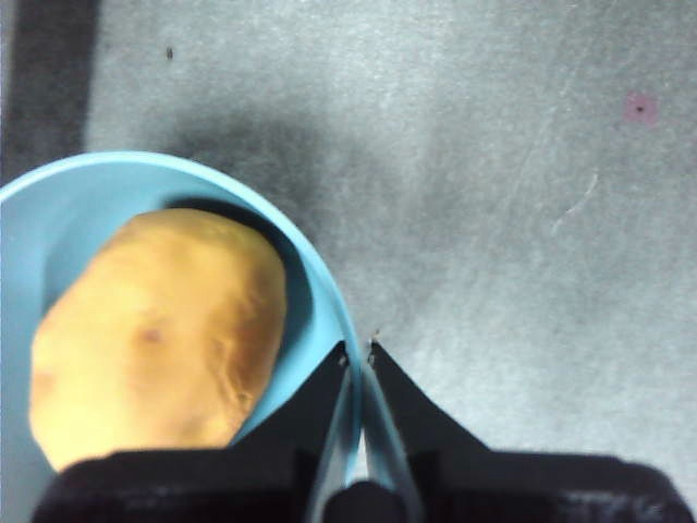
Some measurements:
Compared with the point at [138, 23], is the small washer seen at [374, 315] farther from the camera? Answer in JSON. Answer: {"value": null}
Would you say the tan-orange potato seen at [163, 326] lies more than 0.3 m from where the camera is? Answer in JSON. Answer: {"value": false}
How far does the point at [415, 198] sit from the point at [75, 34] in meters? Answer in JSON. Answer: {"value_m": 0.138}
